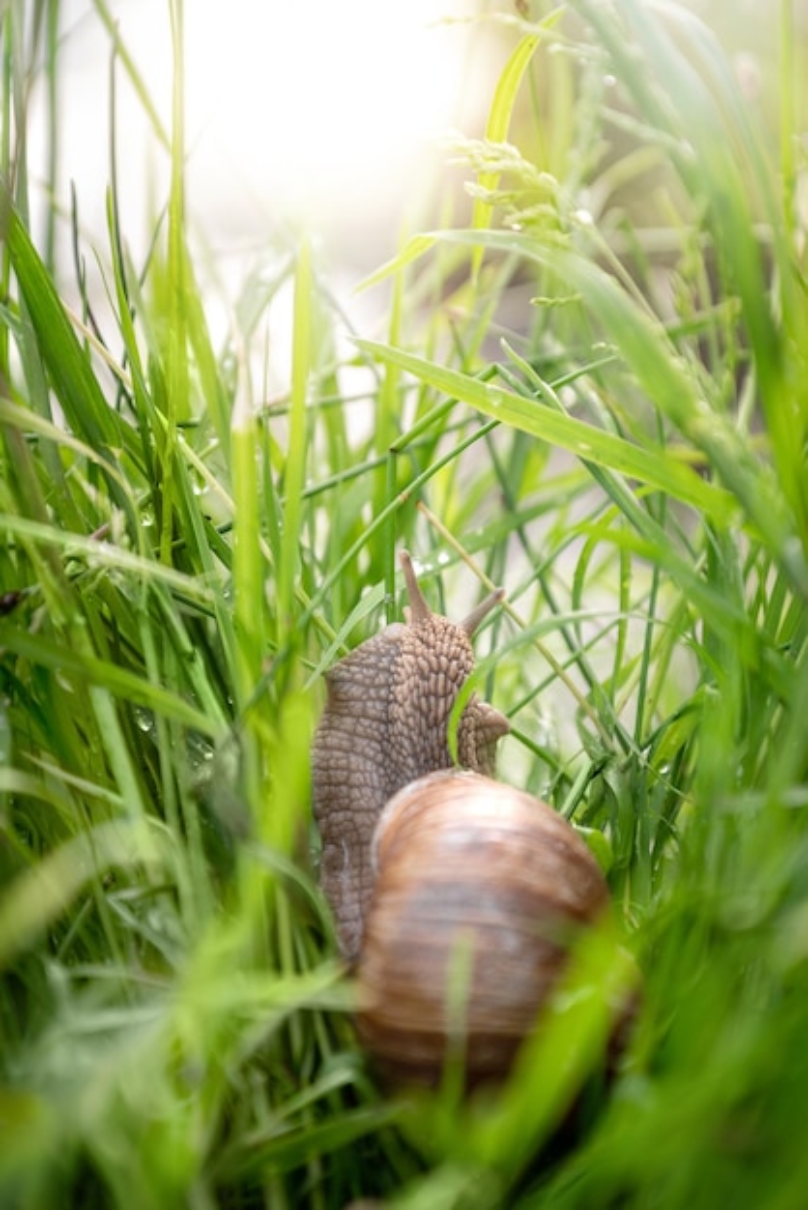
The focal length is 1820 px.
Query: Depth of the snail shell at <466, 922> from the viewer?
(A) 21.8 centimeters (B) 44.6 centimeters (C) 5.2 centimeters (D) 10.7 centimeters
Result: (A)
